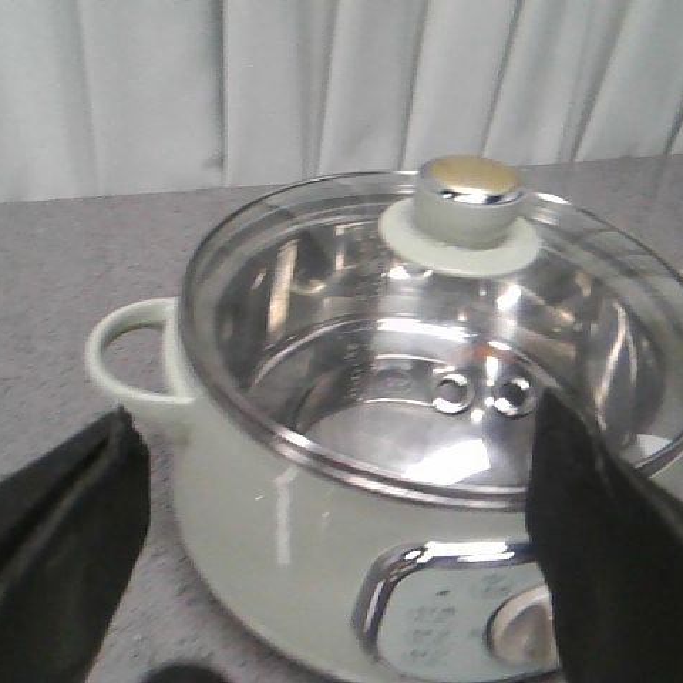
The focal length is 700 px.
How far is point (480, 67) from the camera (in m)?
0.707
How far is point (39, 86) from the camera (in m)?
0.587
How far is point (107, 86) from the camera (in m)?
0.601
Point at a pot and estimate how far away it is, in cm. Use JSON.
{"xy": [370, 330], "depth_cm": 41.2}
